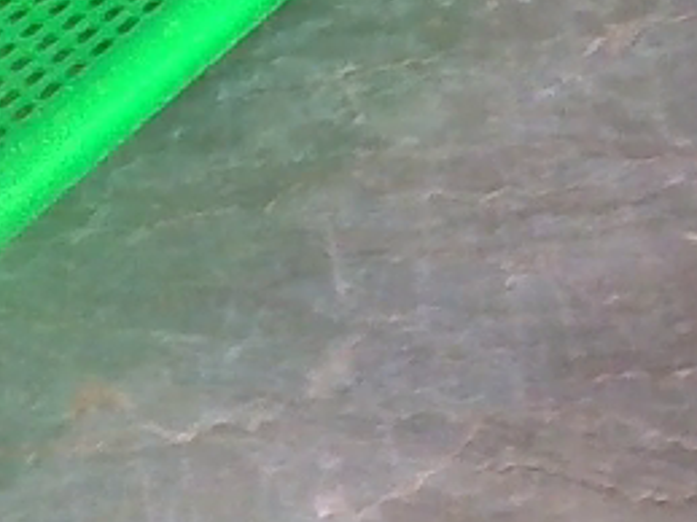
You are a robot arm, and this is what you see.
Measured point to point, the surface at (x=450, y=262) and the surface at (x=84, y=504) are 14.4 cm apart.
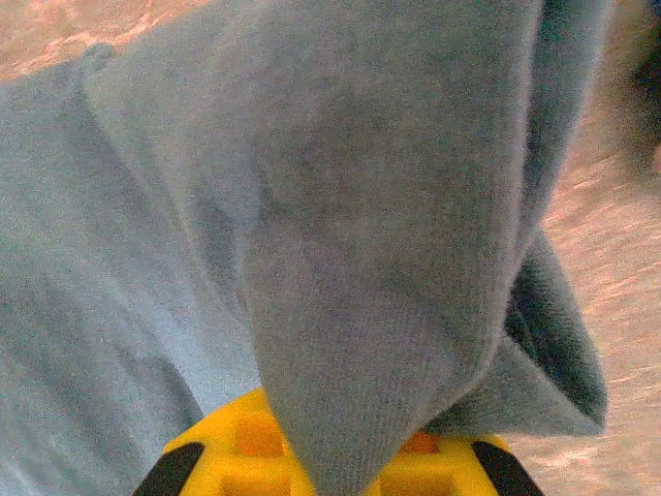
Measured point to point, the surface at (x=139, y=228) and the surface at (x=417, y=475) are 17.5 cm apart.
